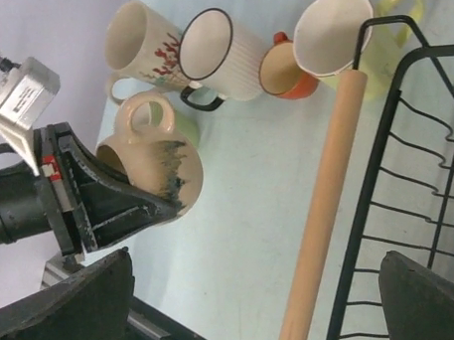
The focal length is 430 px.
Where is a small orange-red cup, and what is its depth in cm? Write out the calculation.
Position in the image: (286, 81)
Edges: (268, 52), (299, 98)
Size in pixels = √((299 − 268)² + (98 − 52)²) = 55 px
Physical size ≈ 6.8 cm
Depth = focal length × physical size / size in pixels = 430 × 6.8 / 55 = 53.2 cm
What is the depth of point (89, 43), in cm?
82.7
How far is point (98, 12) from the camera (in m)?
0.826
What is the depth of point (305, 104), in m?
0.533
